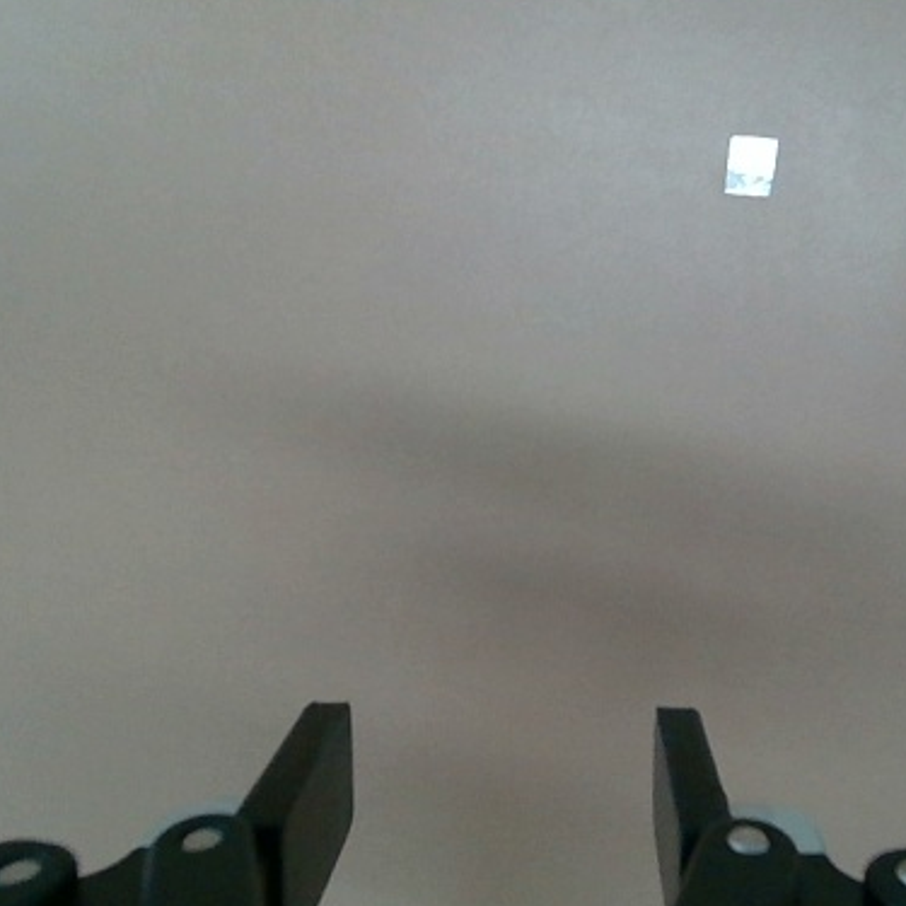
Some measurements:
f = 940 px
What is the fingertip distance to the small white tag (inches)?
=> roughly 15.8 inches
